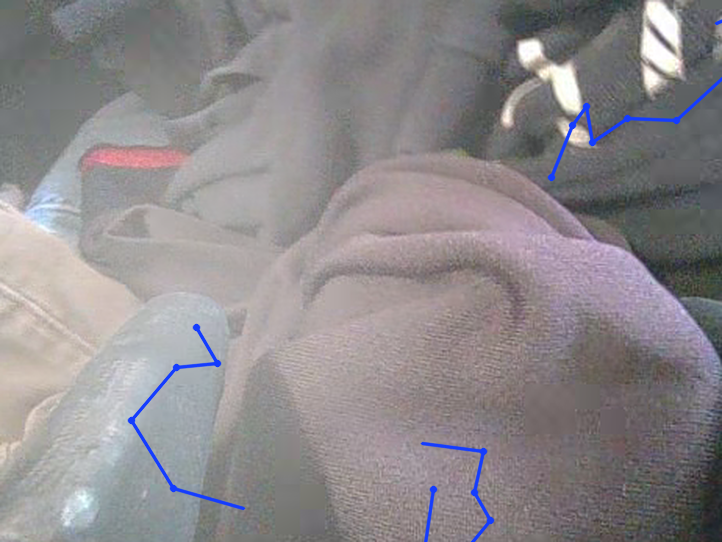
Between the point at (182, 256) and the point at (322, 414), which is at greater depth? point at (182, 256)
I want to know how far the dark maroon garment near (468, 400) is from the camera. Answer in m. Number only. 0.083
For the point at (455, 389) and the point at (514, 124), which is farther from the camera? point at (514, 124)
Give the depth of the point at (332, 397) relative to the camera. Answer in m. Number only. 0.087
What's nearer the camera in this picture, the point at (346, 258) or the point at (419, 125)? point at (346, 258)
